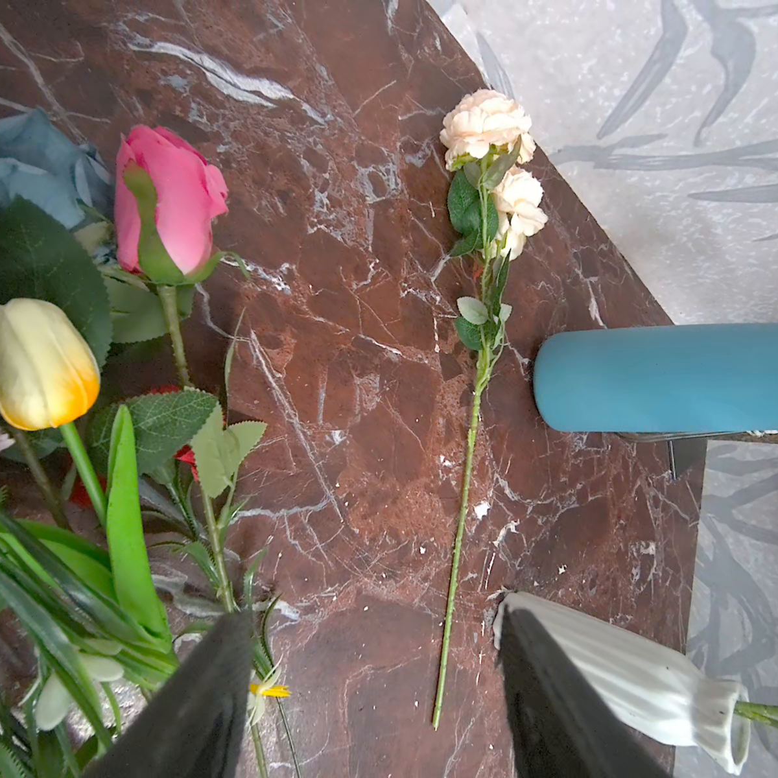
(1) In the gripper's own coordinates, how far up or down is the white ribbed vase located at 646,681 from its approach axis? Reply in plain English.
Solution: You'd move 22.7 centimetres down.
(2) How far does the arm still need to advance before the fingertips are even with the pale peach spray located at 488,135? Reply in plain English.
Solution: About 32.7 centimetres, forward only.
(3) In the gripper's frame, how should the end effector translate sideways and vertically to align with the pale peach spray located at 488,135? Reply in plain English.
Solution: It's 8.8 centimetres to the right and 9.8 centimetres up in the gripper's frame.
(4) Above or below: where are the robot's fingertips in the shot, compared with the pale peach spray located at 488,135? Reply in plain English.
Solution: The robot's fingertips appear below the pale peach spray located at 488,135 in the shot.
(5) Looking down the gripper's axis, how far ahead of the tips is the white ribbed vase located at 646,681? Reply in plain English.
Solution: The white ribbed vase located at 646,681: 12.5 centimetres.
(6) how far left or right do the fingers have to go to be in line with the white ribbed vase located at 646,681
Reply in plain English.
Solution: From here, 19.2 centimetres to the right.
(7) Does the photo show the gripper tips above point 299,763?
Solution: Yes.
